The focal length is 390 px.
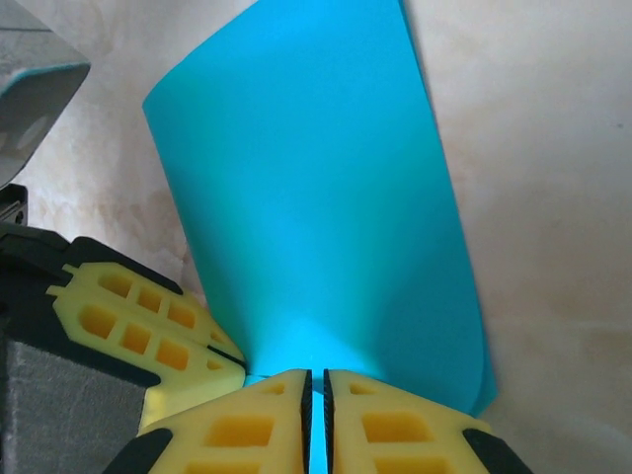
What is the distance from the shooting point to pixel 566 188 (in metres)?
0.07

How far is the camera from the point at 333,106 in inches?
3.74

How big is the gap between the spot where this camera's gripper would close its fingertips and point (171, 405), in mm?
44

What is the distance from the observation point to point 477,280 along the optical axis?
0.08m

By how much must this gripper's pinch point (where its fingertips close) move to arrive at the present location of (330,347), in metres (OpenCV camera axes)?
(0.003, -0.005, 0.017)

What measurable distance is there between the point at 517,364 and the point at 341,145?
0.06 meters

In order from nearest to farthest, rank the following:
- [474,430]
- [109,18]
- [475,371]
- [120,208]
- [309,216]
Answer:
[474,430] → [475,371] → [309,216] → [109,18] → [120,208]

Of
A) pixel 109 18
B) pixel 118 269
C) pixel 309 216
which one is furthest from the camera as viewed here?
pixel 109 18

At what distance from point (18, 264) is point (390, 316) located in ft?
0.34

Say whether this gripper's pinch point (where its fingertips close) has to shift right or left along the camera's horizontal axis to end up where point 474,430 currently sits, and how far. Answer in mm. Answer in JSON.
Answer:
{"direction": "right", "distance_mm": 25}

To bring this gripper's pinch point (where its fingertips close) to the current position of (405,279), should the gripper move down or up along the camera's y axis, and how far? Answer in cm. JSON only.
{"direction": "up", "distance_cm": 2.6}

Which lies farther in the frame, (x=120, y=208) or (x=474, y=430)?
(x=120, y=208)

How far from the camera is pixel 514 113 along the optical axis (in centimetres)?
7.1

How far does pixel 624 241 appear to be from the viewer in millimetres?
64

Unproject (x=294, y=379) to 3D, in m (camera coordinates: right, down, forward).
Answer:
(-0.005, 0.029, 0.083)

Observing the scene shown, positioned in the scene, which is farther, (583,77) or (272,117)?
(272,117)

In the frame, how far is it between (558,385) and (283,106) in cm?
9.0

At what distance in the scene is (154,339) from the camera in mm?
116

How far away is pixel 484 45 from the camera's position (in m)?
0.07

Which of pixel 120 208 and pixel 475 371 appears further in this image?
pixel 120 208

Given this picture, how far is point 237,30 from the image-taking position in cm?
11.1

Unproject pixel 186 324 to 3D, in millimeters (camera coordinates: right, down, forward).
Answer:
(-46, 29, 137)

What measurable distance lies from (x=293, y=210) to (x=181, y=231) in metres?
0.06

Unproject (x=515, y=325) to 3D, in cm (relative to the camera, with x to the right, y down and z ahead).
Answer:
(4.0, 1.7, 7.7)

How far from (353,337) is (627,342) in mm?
59

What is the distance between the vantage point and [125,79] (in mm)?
158
